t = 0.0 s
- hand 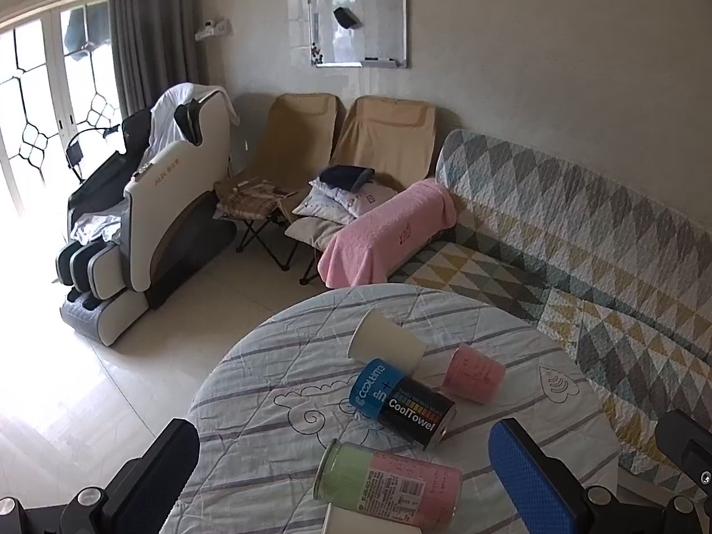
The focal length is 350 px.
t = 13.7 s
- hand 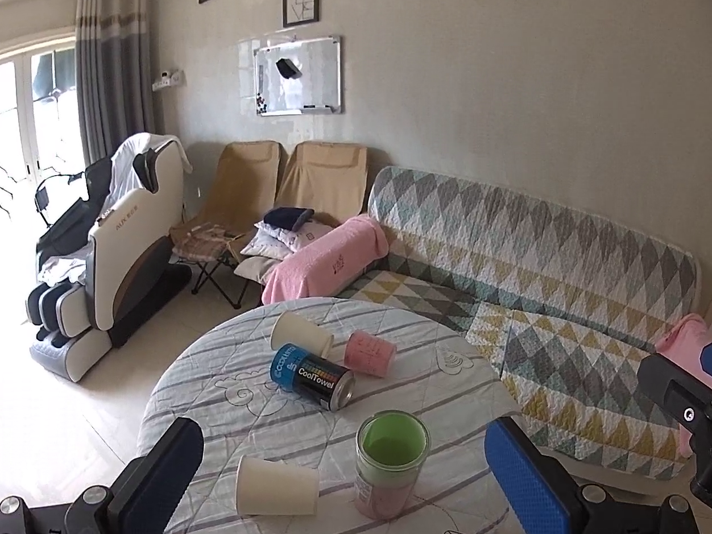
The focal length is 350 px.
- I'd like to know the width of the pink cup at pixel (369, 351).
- 7.0 cm
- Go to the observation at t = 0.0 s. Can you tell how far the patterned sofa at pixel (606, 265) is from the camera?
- 101.7 cm
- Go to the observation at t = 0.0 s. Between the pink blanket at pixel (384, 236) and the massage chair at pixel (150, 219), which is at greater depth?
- the massage chair
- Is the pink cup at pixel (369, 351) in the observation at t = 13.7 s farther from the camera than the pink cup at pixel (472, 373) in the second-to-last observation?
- yes
